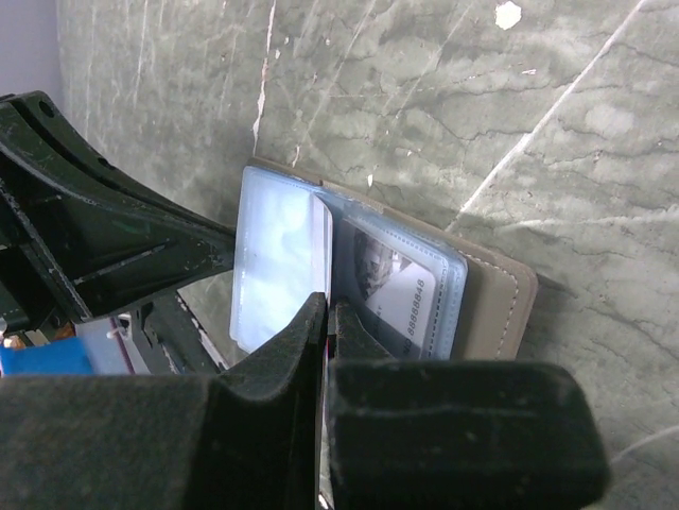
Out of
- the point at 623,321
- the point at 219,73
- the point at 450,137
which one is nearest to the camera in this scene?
the point at 623,321

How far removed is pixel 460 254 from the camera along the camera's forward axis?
0.12 m

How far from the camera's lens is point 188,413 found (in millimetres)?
32

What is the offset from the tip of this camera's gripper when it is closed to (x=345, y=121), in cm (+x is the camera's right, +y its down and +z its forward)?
(0.2, -6.8, 1.4)

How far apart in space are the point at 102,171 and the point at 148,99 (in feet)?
0.54

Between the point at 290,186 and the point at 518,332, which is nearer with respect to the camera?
the point at 518,332

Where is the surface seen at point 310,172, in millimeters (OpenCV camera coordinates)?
(-16, -35, 184)

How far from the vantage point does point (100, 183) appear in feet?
0.60

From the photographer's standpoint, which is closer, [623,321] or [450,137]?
[623,321]

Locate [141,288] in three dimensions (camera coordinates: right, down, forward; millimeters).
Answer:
(-101, 18, 203)

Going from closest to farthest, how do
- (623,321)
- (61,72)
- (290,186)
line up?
1. (623,321)
2. (290,186)
3. (61,72)

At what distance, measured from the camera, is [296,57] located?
180 mm

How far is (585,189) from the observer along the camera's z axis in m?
0.10

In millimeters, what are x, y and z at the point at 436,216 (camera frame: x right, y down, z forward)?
(29, -12, 138)

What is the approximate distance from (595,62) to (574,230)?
0.04m

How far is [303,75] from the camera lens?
178mm

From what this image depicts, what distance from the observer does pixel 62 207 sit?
177 millimetres

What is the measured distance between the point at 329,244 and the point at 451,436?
0.13 meters

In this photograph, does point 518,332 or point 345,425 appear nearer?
point 345,425

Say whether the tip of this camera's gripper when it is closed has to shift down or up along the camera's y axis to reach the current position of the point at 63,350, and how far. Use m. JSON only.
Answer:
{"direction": "down", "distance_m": 0.153}

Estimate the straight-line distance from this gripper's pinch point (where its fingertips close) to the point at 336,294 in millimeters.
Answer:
10

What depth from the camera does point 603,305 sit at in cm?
10.4

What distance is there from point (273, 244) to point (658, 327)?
14.8 centimetres

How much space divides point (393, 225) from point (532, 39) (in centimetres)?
6.5

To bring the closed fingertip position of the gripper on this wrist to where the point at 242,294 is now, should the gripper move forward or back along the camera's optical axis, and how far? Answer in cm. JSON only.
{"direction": "forward", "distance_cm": 6.7}

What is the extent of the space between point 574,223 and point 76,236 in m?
0.19

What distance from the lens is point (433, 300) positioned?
0.400 ft
